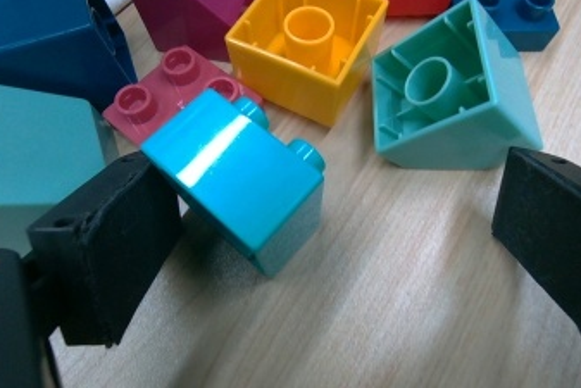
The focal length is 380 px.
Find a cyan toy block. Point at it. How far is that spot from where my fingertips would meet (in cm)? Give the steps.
Where the fingertips would meet: at (330, 165), depth ≈ 10.8 cm
Cyan toy block: at (452, 125), depth ≈ 8.6 cm
Forward = object depth − fingertip depth = 8.6 − 10.8 = -2.2 cm
Right of the fingertips ≈ 2.7 cm
Down from the fingertips ≈ -0.8 cm
Total distance = √(forward² + right² + down²) = √((-2.2)² + 2.7² + (-0.8)²) = 3.6 cm
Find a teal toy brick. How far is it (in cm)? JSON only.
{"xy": [30, 138], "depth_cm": 8.1}
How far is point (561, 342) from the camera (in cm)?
8.8
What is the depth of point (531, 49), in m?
0.121
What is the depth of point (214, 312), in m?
0.089
